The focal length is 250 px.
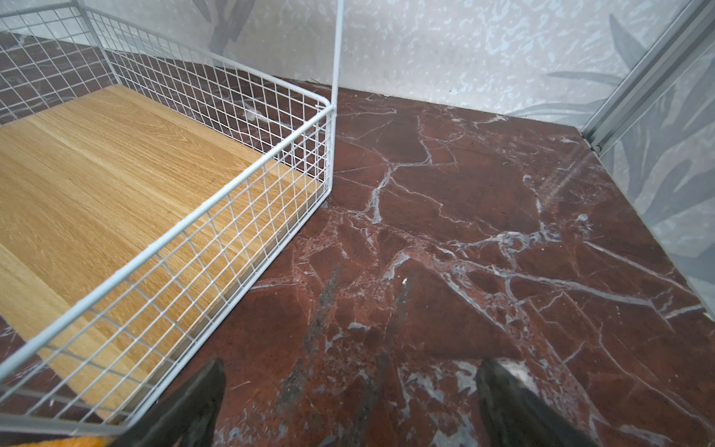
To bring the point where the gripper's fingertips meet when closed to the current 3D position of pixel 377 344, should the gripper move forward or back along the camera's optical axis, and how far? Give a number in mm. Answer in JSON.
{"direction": "forward", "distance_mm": 71}

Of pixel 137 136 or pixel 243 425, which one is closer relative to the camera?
pixel 243 425

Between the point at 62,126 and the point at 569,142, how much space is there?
0.580 meters

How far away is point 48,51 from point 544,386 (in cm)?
67.0

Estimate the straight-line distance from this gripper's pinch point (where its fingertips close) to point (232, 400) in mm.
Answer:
89

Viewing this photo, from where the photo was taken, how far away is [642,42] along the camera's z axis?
0.319m

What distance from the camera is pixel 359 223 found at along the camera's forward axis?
0.223m

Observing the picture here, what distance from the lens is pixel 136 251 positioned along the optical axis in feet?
0.569

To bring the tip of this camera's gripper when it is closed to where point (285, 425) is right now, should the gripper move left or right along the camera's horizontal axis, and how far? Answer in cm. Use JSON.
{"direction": "left", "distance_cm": 3.3}

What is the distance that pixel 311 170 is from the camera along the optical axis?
248 millimetres

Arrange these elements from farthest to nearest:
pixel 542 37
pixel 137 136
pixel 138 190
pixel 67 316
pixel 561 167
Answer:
1. pixel 542 37
2. pixel 561 167
3. pixel 137 136
4. pixel 138 190
5. pixel 67 316

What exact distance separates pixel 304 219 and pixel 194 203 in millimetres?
88

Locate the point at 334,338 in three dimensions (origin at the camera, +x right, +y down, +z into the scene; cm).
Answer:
(-0.9, 6.9, 16.5)

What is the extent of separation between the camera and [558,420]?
6.4cm

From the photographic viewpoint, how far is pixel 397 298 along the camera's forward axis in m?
0.185

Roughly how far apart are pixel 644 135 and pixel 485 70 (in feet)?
0.739

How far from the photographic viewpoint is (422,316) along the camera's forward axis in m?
0.178

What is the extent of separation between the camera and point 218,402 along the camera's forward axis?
9.0 centimetres

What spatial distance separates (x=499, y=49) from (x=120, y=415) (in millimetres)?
506

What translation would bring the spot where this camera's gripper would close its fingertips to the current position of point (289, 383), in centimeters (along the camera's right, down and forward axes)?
(-3.3, 3.7, 5.4)

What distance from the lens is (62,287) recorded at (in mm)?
155

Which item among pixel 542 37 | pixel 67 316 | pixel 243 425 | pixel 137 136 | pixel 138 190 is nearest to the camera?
pixel 67 316

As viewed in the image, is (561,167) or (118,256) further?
(561,167)

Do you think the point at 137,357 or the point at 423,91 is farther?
the point at 423,91

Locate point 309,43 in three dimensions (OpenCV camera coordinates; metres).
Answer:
(-0.057, -0.252, 0.373)

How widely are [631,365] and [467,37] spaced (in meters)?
0.373

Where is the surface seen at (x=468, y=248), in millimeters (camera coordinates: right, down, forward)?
(104, 19, 217)
